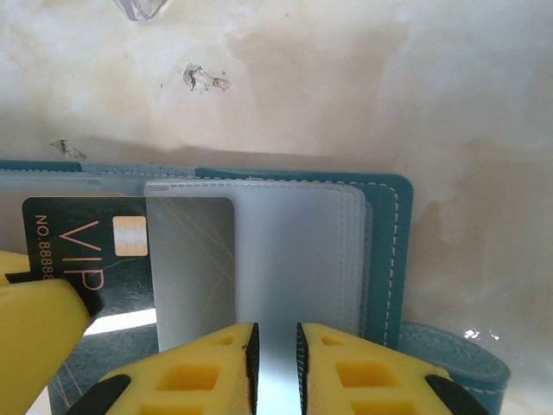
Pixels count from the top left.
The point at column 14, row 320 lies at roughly 7 cm from the camera.
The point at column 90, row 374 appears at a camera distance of 10 cm.
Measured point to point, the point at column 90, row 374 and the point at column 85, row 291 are 3 cm apart.
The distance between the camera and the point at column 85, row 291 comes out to 9 cm.
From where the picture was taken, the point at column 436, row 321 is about 9 cm away.
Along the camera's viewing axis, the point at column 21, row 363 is 7 cm out.
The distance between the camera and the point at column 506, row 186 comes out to 8 cm.
